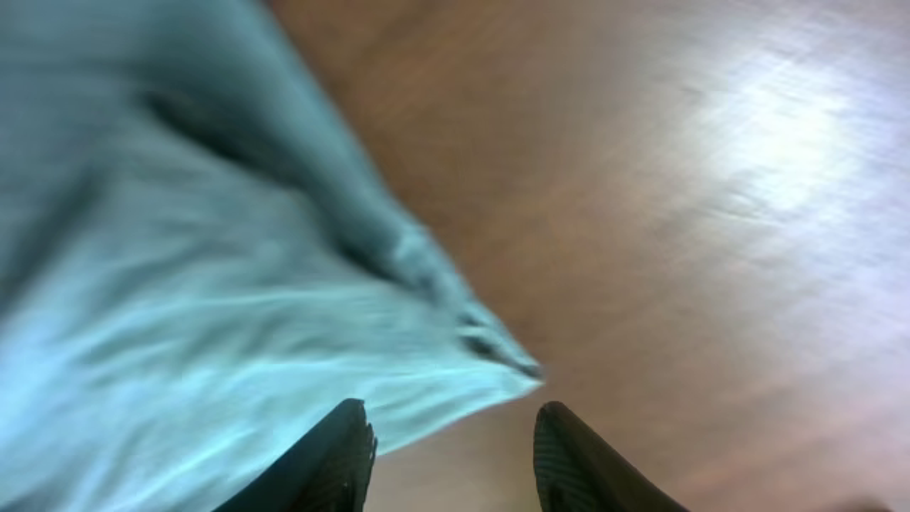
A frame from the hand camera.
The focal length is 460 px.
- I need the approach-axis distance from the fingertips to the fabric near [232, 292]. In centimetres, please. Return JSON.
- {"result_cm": 5.1}
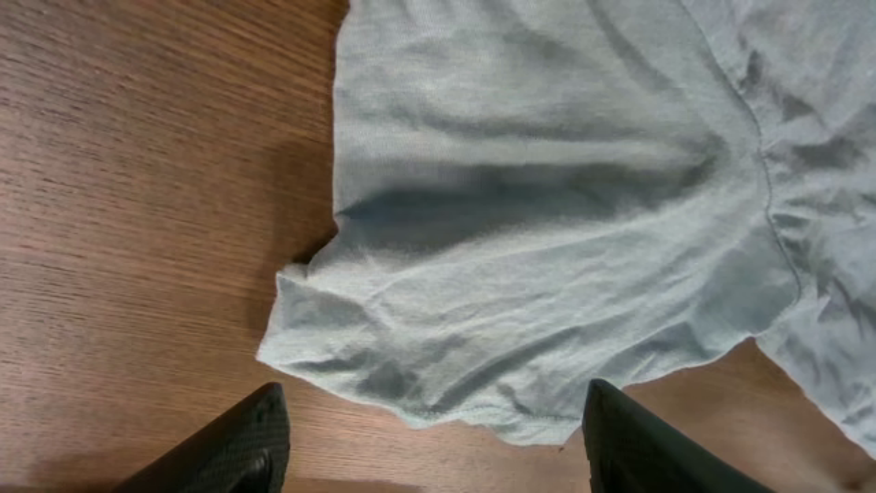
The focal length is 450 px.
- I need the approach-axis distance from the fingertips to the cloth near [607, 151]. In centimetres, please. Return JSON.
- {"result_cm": 6.3}
